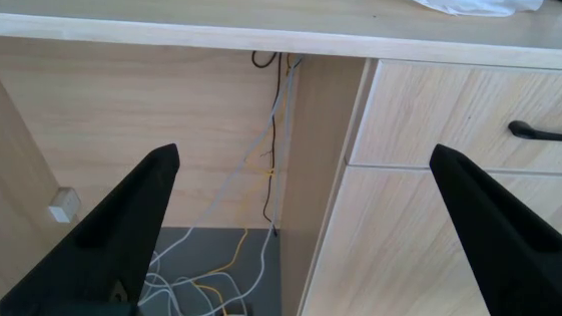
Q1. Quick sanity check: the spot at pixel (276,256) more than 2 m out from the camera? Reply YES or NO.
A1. NO

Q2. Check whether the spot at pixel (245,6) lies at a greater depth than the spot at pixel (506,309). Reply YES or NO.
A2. YES

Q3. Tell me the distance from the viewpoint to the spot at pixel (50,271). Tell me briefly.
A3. 0.071 m from the camera.

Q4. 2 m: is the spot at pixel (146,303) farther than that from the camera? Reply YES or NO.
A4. NO

